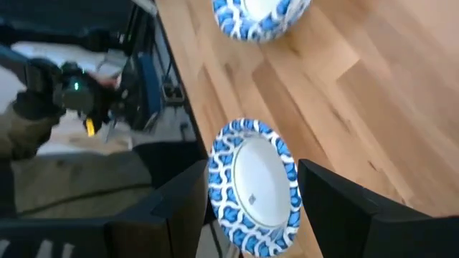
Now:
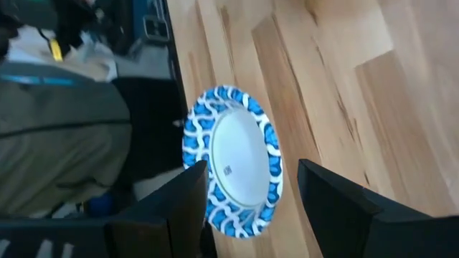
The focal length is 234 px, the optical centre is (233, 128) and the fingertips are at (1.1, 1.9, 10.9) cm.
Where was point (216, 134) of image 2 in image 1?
[236, 166]
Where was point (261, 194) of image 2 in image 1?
[285, 213]
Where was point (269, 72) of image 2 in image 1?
[271, 101]
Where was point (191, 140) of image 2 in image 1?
[215, 176]
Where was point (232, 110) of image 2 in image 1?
[247, 141]
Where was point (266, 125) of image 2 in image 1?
[277, 139]
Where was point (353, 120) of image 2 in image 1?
[347, 120]
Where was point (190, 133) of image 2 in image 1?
[213, 170]
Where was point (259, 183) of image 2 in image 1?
[282, 201]
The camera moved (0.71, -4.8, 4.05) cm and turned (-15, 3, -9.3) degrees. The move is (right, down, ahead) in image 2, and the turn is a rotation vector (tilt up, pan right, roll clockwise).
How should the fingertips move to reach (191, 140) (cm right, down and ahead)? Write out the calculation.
Match in image 1: (215, 176)
Lens distortion: small
With the camera's turn undone = (215, 176) rotated by (15, -3, 9.3) degrees = (201, 110)
Shift in y = 110 − 140 = -30 px
Pixels from centre = 110 − 128 = -18 px
Depth = (focal length × move down − pixels from centre × move ahead) ÷ shift = (234 × (-4.8) − (-18) × 4.05) ÷ (-30) = (-1123.2 − (-72.9)) ÷ (-30) = -1050.3 ÷ (-30) = 35.0 cm
Right of the camera = (x − centre x) × depth ÷ focal length = (191 − 233) × 35.0 ÷ 234 = -6.3 cm
Down from the camera = (y − centre y) × depth ÷ focal length = (140 − 128) × 35.0 ÷ 234 = 1.8 cm
From the fingertips = (right, down, depth) − fingertips = (-6.3, 1.8, 35.0) − (1.1, 1.9, 10.9) = (-7.4, -0.1, 24.1) cm
Between the fingers? no
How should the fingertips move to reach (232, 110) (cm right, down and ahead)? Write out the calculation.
Match in image 1: (247, 141)
Lens distortion: small
With the camera's turn undone = (247, 141) rotated by (15, -3, 9.3) degrees = (238, 80)
Shift in y = 80 − 110 = -30 px
Pixels from centre = 80 − 128 = -48 px
Depth = (focal length × move down − pixels from centre × move ahead) ÷ shift = (234 × (-4.8) − (-48) × 4.05) ÷ (-30) = (-1123.2 − (-194.4)) ÷ (-30) = -928.8 ÷ (-30) = 31.0 cm
Right of the camera = (x − centre x) × depth ÷ focal length = (232 − 233) × 31.0 ÷ 234 = -0.1 cm
Down from the camera = (y − centre y) × depth ÷ focal length = (110 − 128) × 31.0 ÷ 234 = -2.4 cm
From the fingertips = (right, down, depth) − fingertips = (-0.1, -2.4, 31.0) − (1.1, 1.9, 10.9) = (-1.2, -4.3, 20.1) cm
Between the fingers? no
